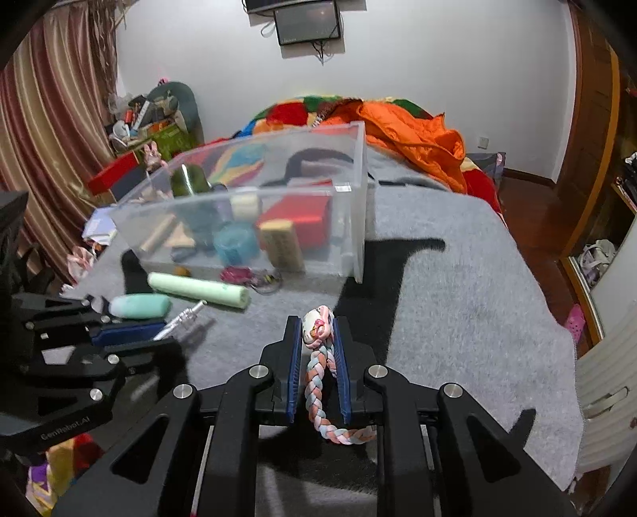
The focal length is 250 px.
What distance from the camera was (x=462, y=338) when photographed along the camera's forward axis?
0.432ft

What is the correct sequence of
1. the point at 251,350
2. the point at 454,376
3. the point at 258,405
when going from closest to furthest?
1. the point at 258,405
2. the point at 454,376
3. the point at 251,350

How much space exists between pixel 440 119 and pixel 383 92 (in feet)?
3.65

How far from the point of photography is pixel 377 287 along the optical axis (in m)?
0.17

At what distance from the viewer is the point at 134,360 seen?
0.10 meters

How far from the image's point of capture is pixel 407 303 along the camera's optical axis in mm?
160

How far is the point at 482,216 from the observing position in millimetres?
223

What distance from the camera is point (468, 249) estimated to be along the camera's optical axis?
179 millimetres

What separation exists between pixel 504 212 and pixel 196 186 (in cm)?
168.6

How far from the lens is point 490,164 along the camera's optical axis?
1.21m

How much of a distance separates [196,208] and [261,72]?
5.726ft

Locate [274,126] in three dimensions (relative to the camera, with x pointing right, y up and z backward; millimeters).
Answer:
(-135, 466, -736)

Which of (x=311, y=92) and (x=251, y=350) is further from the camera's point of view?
(x=311, y=92)

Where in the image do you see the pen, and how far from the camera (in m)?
[185, 314], 0.151 m

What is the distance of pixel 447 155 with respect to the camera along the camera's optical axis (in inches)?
15.29

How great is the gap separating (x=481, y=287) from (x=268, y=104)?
1.83 meters

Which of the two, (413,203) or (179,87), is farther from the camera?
(179,87)

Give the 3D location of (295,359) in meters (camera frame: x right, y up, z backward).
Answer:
(-0.007, -0.035, -0.086)
